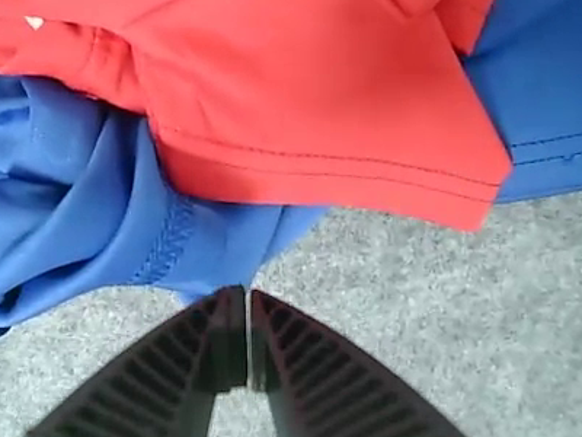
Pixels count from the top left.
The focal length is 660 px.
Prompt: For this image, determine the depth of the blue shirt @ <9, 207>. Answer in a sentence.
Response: In this image, the depth of the blue shirt @ <9, 207> is roughly 5.9 inches.

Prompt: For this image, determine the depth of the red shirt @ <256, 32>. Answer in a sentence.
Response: In this image, the depth of the red shirt @ <256, 32> is roughly 6.2 inches.

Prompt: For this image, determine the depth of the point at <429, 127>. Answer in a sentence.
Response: In this image, the depth of the point at <429, 127> is roughly 7.3 inches.

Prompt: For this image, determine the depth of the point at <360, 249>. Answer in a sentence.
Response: In this image, the depth of the point at <360, 249> is roughly 8.7 inches.

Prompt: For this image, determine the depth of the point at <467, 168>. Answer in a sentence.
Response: In this image, the depth of the point at <467, 168> is roughly 7.7 inches.

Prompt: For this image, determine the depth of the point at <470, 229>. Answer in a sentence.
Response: In this image, the depth of the point at <470, 229> is roughly 8.2 inches.

